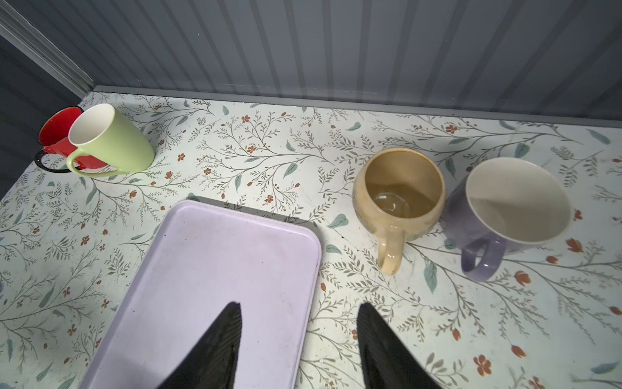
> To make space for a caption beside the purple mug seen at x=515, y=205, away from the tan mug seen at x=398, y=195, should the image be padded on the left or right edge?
right
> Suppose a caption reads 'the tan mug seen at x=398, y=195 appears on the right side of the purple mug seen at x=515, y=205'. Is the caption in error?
yes
